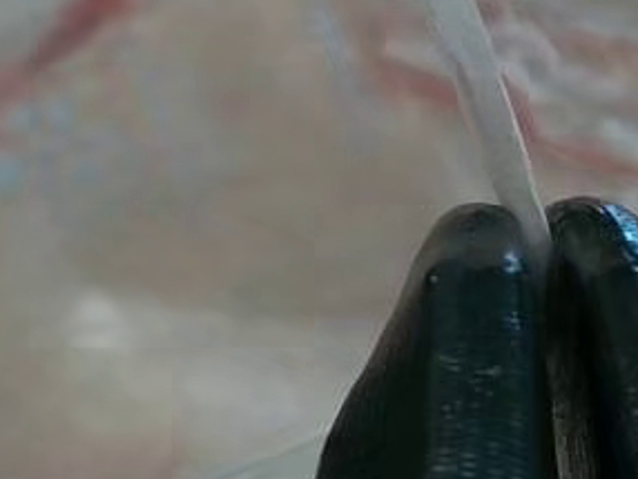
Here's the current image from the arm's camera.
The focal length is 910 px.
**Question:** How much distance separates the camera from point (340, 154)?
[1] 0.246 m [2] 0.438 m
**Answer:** 1

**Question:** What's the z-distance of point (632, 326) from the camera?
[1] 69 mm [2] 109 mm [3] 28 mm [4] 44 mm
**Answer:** 1

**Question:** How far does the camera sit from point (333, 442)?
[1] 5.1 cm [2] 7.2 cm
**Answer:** 2

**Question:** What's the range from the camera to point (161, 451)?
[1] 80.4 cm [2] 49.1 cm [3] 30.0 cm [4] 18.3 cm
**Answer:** 4

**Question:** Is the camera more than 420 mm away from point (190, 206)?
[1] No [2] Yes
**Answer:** 1

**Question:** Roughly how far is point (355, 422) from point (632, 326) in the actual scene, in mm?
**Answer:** 23 mm

